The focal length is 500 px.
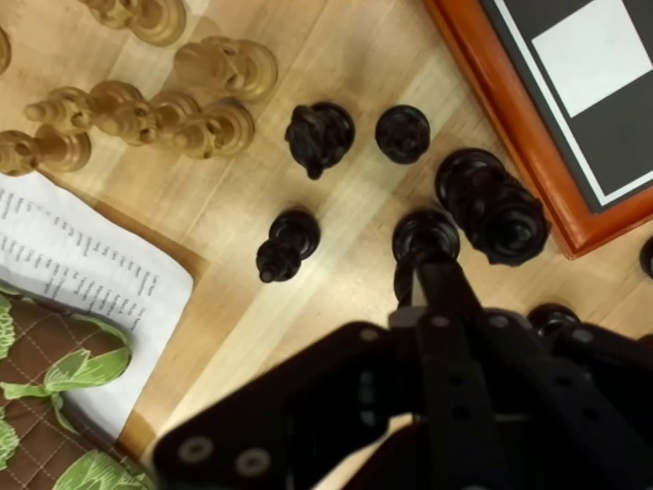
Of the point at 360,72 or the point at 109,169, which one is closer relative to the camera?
the point at 360,72

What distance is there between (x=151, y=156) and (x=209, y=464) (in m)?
0.23

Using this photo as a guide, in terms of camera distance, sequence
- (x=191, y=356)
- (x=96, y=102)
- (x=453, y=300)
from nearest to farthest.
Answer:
(x=453, y=300)
(x=96, y=102)
(x=191, y=356)

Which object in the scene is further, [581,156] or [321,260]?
[321,260]

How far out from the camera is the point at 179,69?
183mm

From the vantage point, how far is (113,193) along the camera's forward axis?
11.26 inches

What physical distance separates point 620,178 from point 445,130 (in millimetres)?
87

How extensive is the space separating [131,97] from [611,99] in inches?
9.22

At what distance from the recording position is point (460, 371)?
0.318ft

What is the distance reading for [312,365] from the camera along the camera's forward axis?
0.350ft

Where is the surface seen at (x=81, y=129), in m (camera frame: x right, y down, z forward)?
(-0.110, -0.052, 0.230)

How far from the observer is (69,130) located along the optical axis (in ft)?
0.75

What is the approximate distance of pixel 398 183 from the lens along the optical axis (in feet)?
0.87

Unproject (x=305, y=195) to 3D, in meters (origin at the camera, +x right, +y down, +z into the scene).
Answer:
(-0.011, -0.027, 0.274)

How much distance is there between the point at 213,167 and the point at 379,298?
11.8 cm

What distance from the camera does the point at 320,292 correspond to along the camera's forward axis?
0.948 ft

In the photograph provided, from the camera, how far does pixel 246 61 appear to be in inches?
8.41
